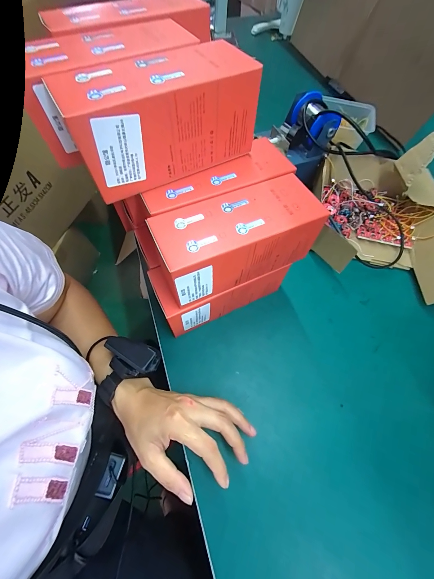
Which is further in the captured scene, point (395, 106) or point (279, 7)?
point (395, 106)

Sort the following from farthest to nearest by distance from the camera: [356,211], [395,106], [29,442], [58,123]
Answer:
[395,106]
[356,211]
[58,123]
[29,442]

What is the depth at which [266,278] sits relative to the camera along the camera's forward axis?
330mm

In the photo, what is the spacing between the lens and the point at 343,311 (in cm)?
39.8

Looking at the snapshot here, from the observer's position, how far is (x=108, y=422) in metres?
0.39

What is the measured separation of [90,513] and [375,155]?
2.485 ft

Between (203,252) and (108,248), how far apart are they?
1307 mm

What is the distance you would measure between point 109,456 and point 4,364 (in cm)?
24.5

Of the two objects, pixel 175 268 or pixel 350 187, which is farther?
pixel 350 187

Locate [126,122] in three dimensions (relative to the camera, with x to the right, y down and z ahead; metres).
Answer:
(-0.076, -0.141, 0.202)

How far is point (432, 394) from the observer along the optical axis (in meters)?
0.34

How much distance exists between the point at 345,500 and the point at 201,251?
0.34 m

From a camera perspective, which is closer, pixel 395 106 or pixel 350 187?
pixel 350 187

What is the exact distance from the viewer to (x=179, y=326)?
0.34m

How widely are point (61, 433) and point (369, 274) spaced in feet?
1.59

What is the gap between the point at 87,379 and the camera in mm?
262

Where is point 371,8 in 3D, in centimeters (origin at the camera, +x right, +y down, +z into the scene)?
(48.4, -87.8, 75.1)

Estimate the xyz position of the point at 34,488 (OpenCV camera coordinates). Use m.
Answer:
(-0.139, 0.151, 0.183)

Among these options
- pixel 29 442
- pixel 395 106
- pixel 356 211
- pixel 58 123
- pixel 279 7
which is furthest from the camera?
pixel 395 106

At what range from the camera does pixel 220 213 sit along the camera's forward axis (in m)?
0.26

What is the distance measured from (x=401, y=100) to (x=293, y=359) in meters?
1.45

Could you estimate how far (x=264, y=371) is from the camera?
0.36m

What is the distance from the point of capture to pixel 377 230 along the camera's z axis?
1.462 feet
